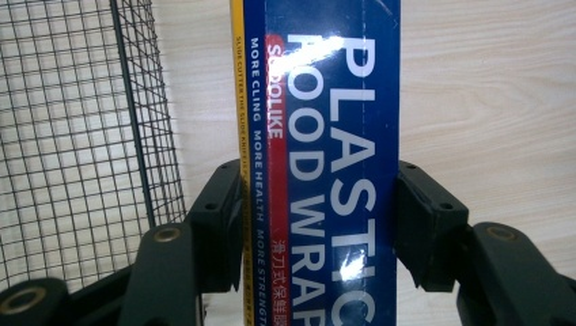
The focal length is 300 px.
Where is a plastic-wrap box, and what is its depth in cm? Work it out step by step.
Pixel: (317, 48)
Opposite edges: (242, 163), (397, 163)
Apparent size = 397 - 242 = 155 px
Physical size: about 4.5 cm
Distance = focal length * physical size / apparent size = 300 * 4.5 / 155 = 8.7 cm
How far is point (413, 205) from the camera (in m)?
0.081
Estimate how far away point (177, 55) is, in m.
0.240
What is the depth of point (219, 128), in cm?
24.5
